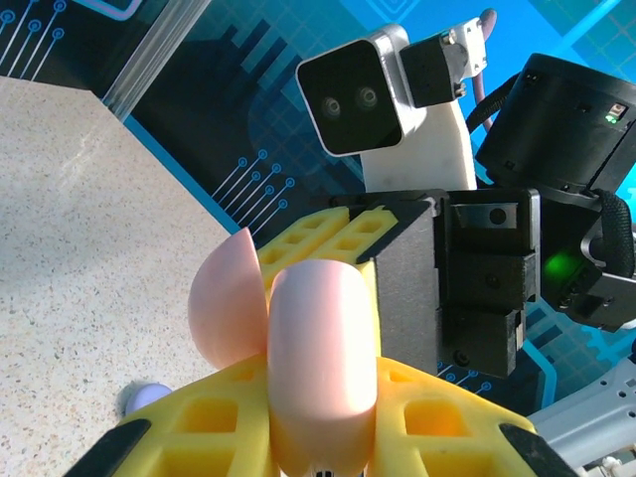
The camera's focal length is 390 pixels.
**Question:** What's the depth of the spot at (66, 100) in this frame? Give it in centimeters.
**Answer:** 60.8 centimeters.

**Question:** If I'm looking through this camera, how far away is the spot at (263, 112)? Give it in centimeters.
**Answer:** I'd say 70.5 centimeters.

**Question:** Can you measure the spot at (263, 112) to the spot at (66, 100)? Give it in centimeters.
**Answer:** Around 31.7 centimeters, point to point.

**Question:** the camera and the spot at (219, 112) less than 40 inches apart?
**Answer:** Yes

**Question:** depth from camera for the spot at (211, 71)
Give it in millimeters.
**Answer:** The camera is 706 millimeters from the spot at (211, 71).

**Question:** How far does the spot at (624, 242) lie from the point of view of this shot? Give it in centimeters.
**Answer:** About 19.9 centimeters from the camera.

